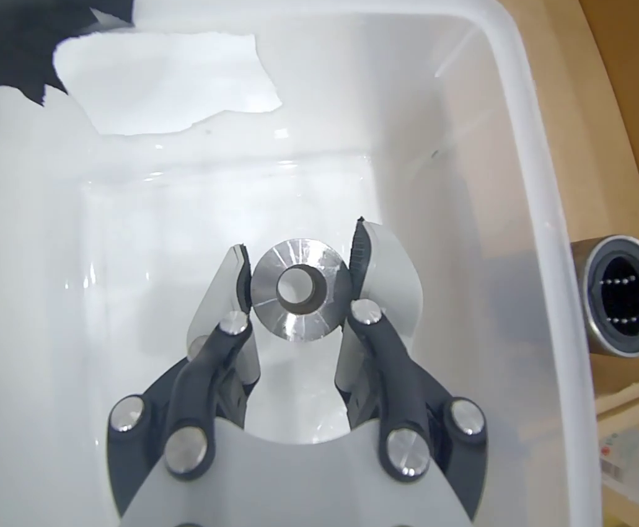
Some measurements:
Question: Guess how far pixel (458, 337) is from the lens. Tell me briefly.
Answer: Close to 5.1 inches.

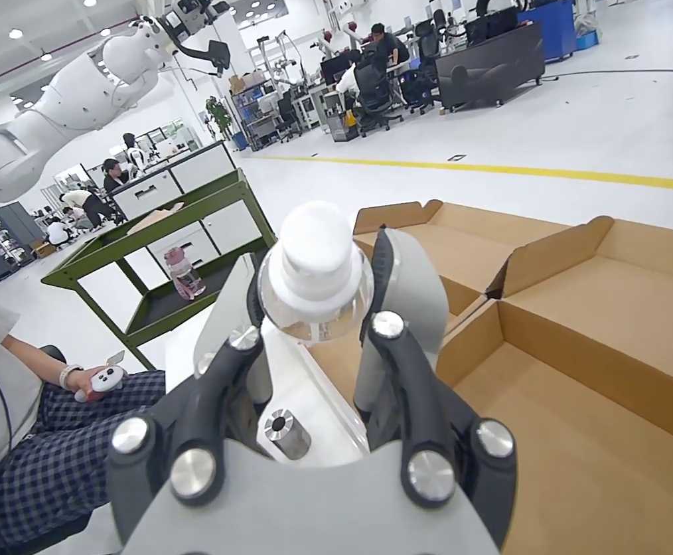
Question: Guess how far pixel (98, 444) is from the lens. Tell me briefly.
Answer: Close to 22.4 inches.

